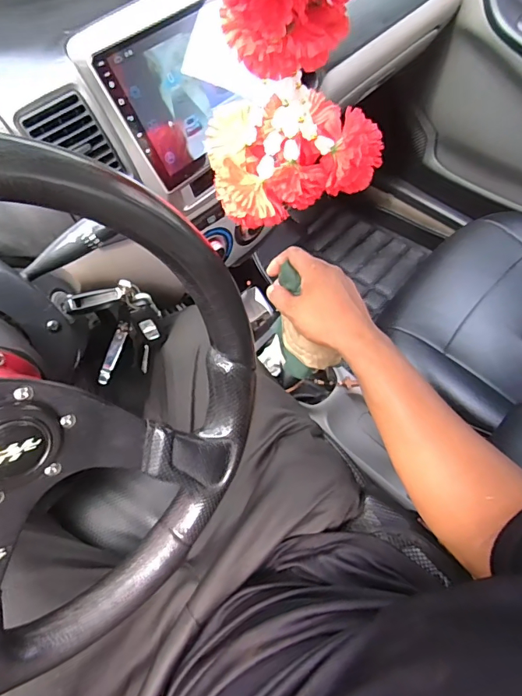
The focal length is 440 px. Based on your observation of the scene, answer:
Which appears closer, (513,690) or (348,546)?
(513,690)

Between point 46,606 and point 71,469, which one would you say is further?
point 46,606

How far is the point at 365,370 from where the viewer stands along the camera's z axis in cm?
44.4

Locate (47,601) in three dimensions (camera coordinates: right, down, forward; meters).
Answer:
(-0.195, 0.232, 0.398)

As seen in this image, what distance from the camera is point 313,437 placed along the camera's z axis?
1.630 ft

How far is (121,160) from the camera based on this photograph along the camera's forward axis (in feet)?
1.43

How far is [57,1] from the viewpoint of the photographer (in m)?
0.48

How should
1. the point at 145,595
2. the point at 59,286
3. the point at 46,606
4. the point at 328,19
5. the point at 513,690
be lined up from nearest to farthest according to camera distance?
1. the point at 513,690
2. the point at 328,19
3. the point at 145,595
4. the point at 46,606
5. the point at 59,286

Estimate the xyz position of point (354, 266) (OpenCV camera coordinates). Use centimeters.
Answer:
(23.9, -20.9, 112.0)

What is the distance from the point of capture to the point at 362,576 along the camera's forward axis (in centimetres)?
40.6

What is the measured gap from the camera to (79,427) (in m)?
0.29

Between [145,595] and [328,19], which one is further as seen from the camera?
[145,595]

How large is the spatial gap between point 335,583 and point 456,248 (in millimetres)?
652

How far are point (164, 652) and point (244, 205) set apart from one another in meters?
0.40

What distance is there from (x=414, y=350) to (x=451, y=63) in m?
0.61

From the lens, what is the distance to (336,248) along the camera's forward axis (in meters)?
1.16

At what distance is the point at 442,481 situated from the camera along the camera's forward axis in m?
0.41

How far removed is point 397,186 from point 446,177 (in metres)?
0.13

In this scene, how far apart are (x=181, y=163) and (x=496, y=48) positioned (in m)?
0.70

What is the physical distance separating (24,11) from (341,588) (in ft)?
2.18

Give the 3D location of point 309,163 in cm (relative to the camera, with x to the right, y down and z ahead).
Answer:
(4.5, -17.1, 40.3)

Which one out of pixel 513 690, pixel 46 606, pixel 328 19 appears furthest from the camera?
pixel 46 606

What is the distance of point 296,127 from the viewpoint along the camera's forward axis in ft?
1.20
